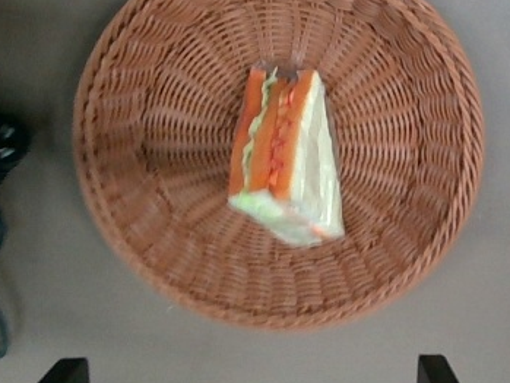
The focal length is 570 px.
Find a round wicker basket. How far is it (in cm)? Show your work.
Pixel: (142, 75)
Endpoints: (118, 13), (442, 256)
Apparent size = sqrt((442 - 118)**2 + (256 - 13)**2) = 405 px
Real size ~ 28.8 cm
Depth = focal length * real size / apparent size = 570 * 28.8 / 405 = 40.5 cm
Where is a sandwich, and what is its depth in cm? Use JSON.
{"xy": [287, 155], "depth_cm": 35.0}
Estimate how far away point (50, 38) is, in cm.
42.2
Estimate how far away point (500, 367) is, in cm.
54.0
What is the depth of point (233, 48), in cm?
41.4
